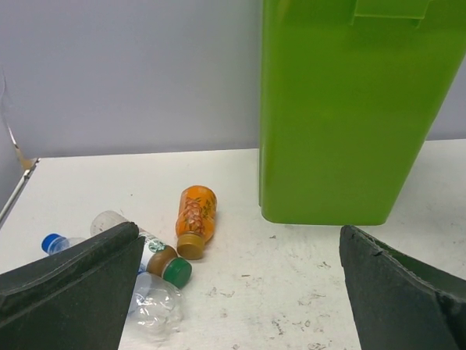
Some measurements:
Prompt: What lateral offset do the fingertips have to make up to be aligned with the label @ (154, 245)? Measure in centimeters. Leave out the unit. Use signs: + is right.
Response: -13.2

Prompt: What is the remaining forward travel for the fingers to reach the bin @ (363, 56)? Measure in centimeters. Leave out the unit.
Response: 29.7

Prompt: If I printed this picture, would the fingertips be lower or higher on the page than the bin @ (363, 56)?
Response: lower

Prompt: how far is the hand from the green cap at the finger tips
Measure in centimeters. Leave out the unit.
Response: 33.6

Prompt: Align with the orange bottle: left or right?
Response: left

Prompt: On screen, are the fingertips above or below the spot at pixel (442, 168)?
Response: below

